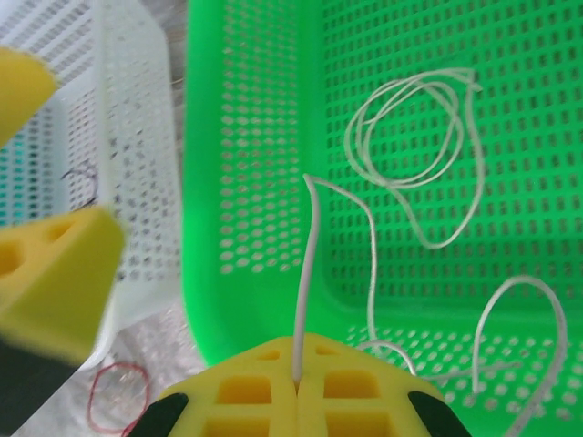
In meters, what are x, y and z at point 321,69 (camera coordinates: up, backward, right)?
(0.113, -0.269, 0.022)

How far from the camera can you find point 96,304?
0.095 metres

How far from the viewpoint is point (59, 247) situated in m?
0.085

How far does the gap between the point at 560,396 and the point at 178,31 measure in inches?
16.23

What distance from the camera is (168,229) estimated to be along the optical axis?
0.956 feet

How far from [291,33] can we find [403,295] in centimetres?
20.3

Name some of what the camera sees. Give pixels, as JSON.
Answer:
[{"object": "dark cable", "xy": [81, 177]}, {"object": "whitish cable", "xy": [312, 237]}]

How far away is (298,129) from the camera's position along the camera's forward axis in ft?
0.841

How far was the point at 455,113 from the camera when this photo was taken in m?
0.215

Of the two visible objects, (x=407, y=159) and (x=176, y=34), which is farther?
(x=176, y=34)

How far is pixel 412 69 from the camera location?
0.772 feet

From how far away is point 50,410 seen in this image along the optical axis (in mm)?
402

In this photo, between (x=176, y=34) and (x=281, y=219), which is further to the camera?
(x=176, y=34)

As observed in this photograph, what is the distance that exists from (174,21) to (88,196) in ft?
0.697

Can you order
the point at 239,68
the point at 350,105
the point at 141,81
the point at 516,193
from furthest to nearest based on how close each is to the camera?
the point at 141,81, the point at 350,105, the point at 239,68, the point at 516,193

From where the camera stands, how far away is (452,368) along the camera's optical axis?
16.9 cm

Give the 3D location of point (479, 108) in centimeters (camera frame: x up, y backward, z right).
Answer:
(6.6, -21.2, 11.2)

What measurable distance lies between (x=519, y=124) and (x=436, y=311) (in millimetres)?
119
